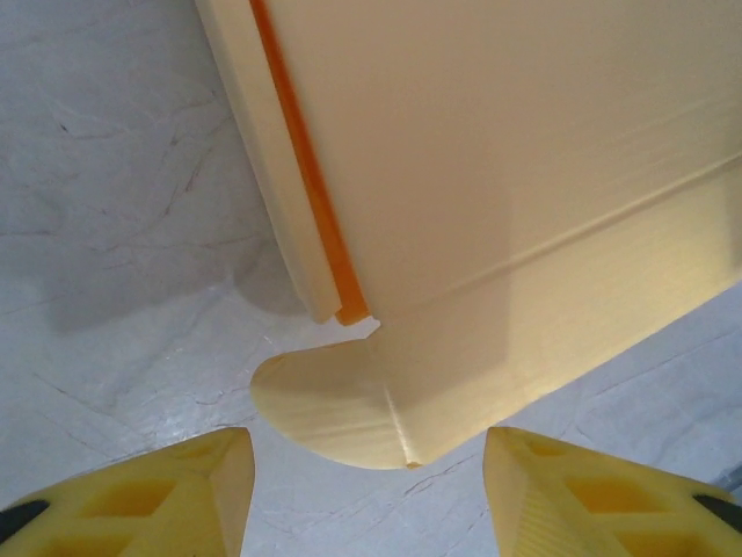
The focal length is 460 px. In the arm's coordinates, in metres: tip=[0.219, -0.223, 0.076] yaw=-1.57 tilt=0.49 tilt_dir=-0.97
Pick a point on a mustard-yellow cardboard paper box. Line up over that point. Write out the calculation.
Mustard-yellow cardboard paper box: at (503, 179)
Spot straight below the gripper: (353, 434)
Error right in the image ~ 0.036 m
Error up in the image ~ 0.055 m
Image right, in the arm's axes = (cos(yaw), sin(yaw)) = (cos(-1.57), sin(-1.57)) = (0.001, -1.000)
Image up, in the arm's axes = (-sin(yaw), cos(yaw)) = (1.000, 0.001)
Move = error right * image right + error up * image up = 0.036 * (0.001, -1.000) + 0.055 * (1.000, 0.001) = (0.055, -0.036) m
Goal = tip + move = (0.219, -0.223) + (0.055, -0.036) = (0.274, -0.259) m
Distance to move = sqrt(0.055**2 + (-0.036)**2) = 0.066 m
Lined up to begin with (within 0.02 m)? 0.066 >= 0.02, so no
